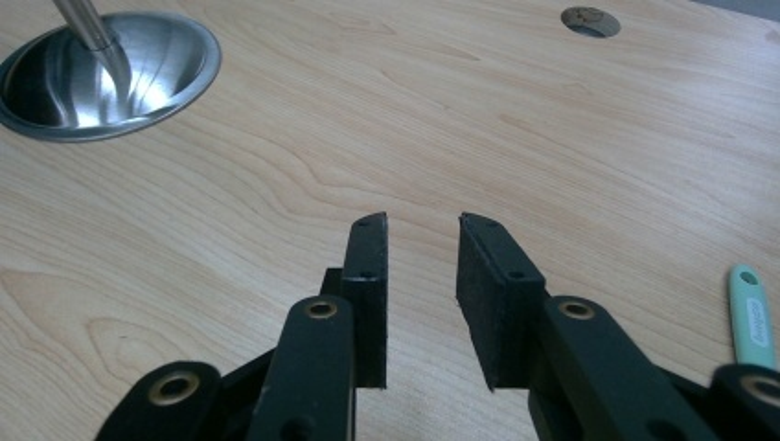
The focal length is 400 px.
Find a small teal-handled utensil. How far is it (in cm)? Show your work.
Position in the image: (751, 313)
Endpoints: (732, 319), (768, 315)
Apparent size = sqrt((768 - 732)**2 + (319 - 315)**2) = 36 px
Real size ~ 1.6 cm
Depth = focal length * real size / apparent size = 400 * 1.6 / 36 = 17.8 cm
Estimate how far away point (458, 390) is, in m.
0.166
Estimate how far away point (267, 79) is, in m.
0.279
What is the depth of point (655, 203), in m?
0.227
